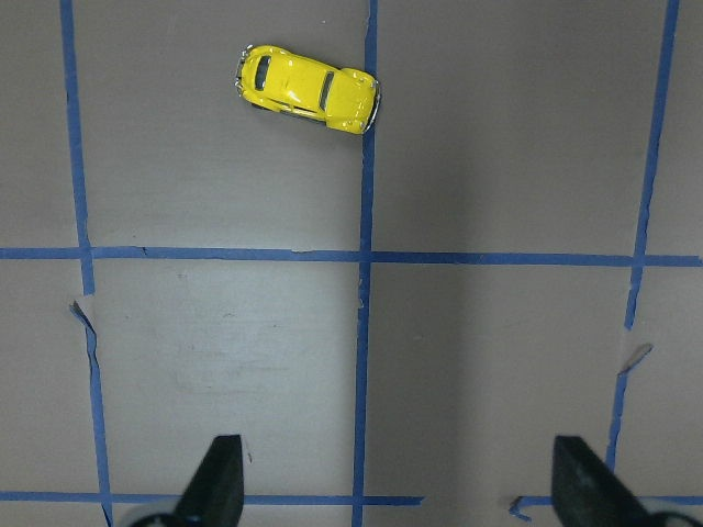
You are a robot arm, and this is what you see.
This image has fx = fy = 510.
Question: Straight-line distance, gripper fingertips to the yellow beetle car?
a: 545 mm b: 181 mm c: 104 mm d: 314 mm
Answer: d: 314 mm

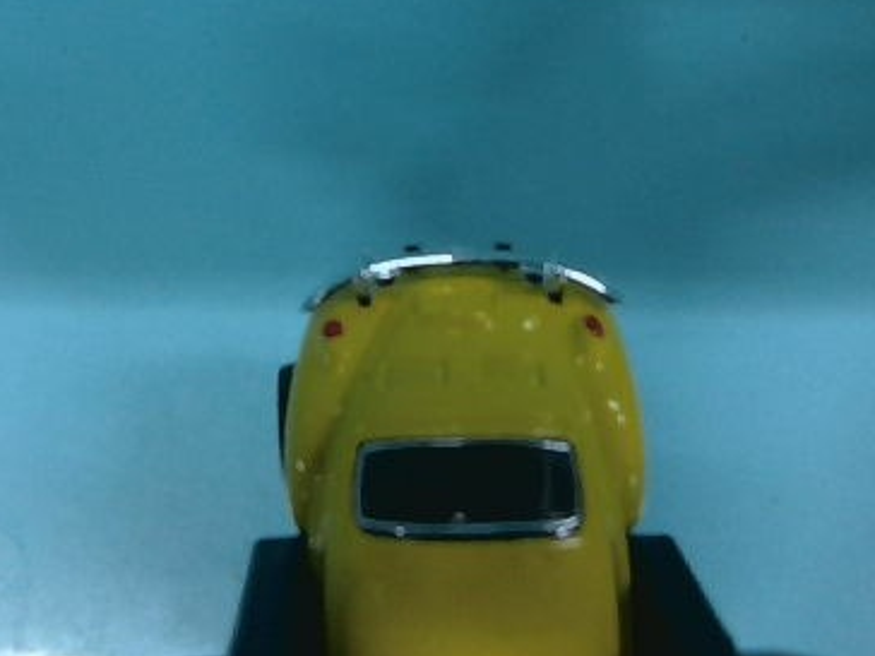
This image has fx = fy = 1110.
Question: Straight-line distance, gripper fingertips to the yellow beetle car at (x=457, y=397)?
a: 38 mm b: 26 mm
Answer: a: 38 mm

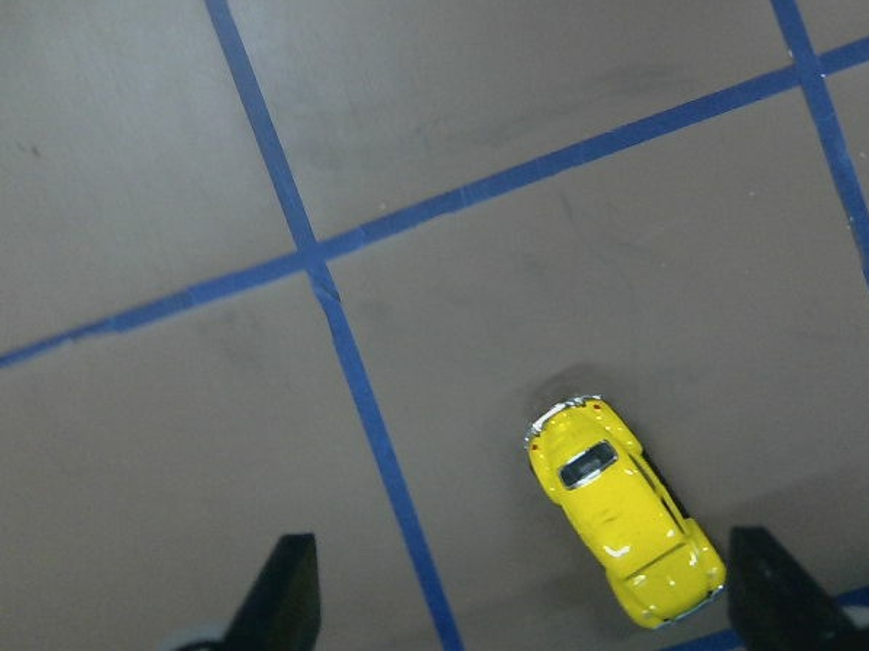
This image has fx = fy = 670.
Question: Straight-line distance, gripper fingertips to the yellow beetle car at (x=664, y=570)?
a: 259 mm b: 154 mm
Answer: b: 154 mm

